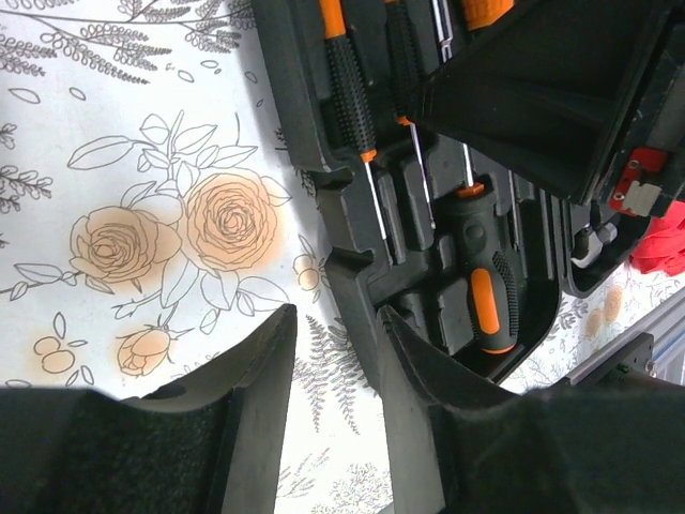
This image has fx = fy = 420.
The range from the camera to the spot at (615, 46) is 0.107 m.
The range from the camera to the spot at (617, 32) is 0.106 m.
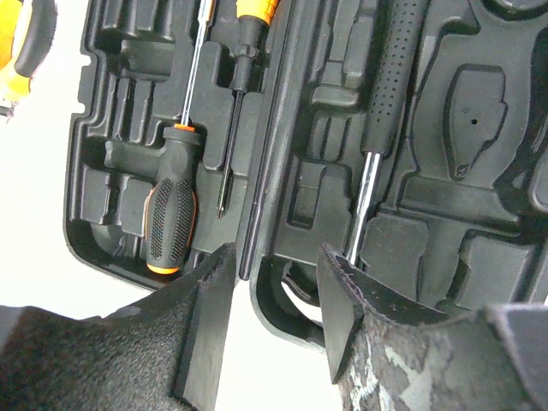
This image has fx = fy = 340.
The range from the camera to the spot at (207, 91) is 0.211 m.
The range from the camera to the spot at (122, 163) is 0.251 m.
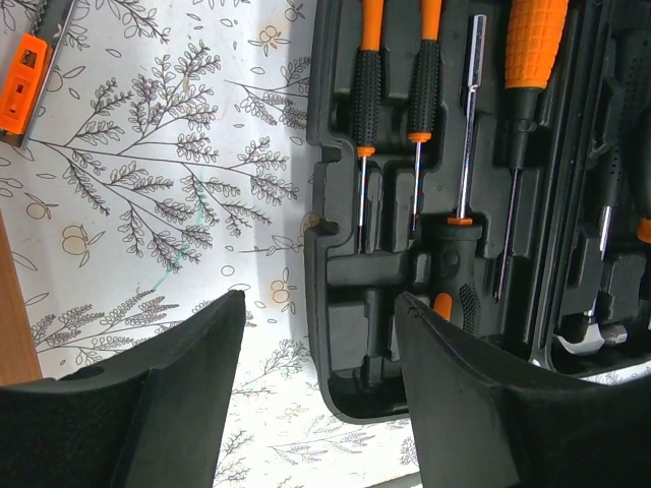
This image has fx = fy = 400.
The range from the camera to the spot at (548, 246) is 0.229 m.
The range from the camera to the spot at (92, 197) is 0.174 m.
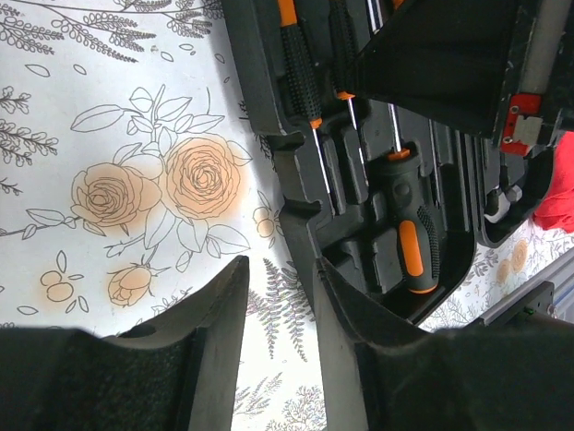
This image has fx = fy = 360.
The range from the camera to the spot at (473, 287) is 0.345 m.
The range from the camera to the spot at (281, 248) is 0.200 m.
